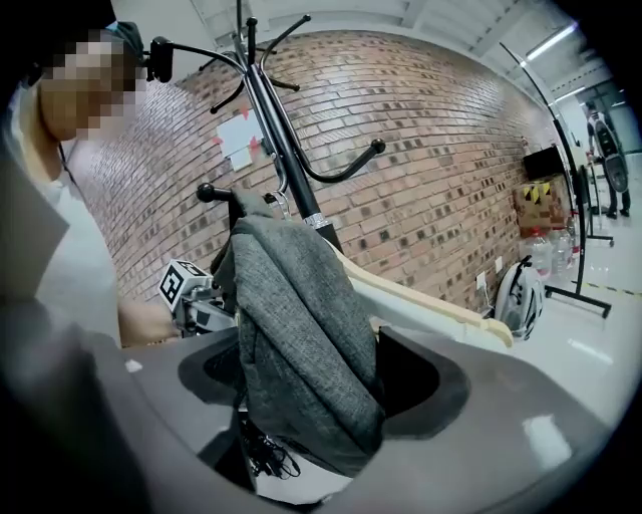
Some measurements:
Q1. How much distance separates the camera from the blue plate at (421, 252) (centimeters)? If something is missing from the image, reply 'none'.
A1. none

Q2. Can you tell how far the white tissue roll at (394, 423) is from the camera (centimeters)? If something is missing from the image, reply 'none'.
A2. none

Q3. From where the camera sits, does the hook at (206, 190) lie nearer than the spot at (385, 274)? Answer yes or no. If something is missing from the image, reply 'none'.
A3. Yes

